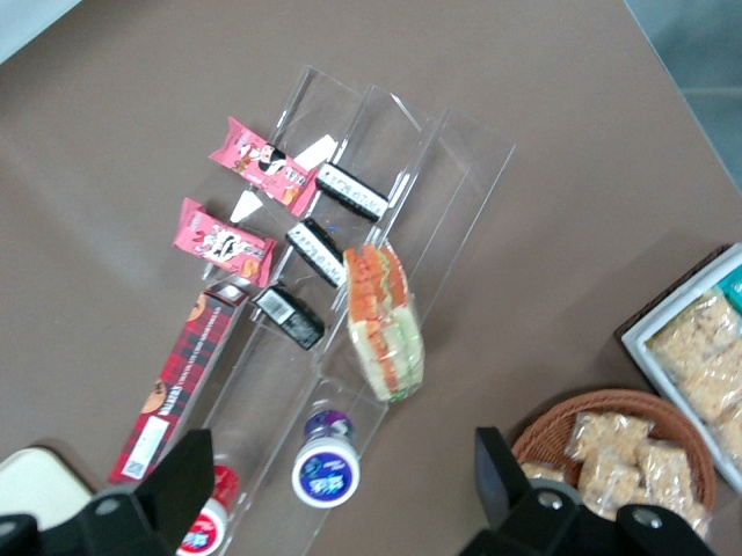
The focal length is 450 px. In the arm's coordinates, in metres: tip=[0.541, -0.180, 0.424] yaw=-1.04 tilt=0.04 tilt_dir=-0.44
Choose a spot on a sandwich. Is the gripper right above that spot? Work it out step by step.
Sandwich: pixel (383, 319)
Going straight down, the gripper lands at: (355, 324)
Gap right in the picture ≈ 0.021 m
Gap up in the picture ≈ 0.004 m
Picture right, in the arm's axes = (cos(yaw), sin(yaw)) = (cos(-1.04), sin(-1.04)) = (0.506, -0.862)
Picture up, in the arm's axes = (-sin(yaw), cos(yaw)) = (0.862, 0.506)
Move = gap right · picture right + gap up · picture up = 0.021 · (0.506, -0.862) + 0.004 · (0.862, 0.506) = (0.014, -0.016) m
New position = tip + move = (0.541, -0.180) + (0.014, -0.016) = (0.555, -0.196) m
Length of the move = √(0.014² + (-0.016)²) = 0.021 m
Lined up (within 0.02 m)? 0.021 ≥ 0.02, so no
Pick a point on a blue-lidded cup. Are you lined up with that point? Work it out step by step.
Blue-lidded cup: pixel (326, 473)
Going straight down, the gripper lands at: (355, 324)
Gap right in the picture ≈ -0.027 m
Gap up in the picture ≈ -0.129 m
Picture right, in the arm's axes = (cos(yaw), sin(yaw)) = (cos(-1.04), sin(-1.04)) = (0.506, -0.862)
Picture up, in the arm's axes = (-sin(yaw), cos(yaw)) = (0.862, 0.506)
Move = gap right · picture right + gap up · picture up = -0.027 · (0.506, -0.862) + (-0.129) · (0.862, 0.506) = (-0.125, -0.042) m
New position = tip + move = (0.541, -0.180) + (-0.125, -0.042) = (0.416, -0.222) m
Length of the move = √((-0.125)² + (-0.042)²) = 0.132 m
Lined up (within 0.02 m)? 0.132 ≥ 0.02, so no
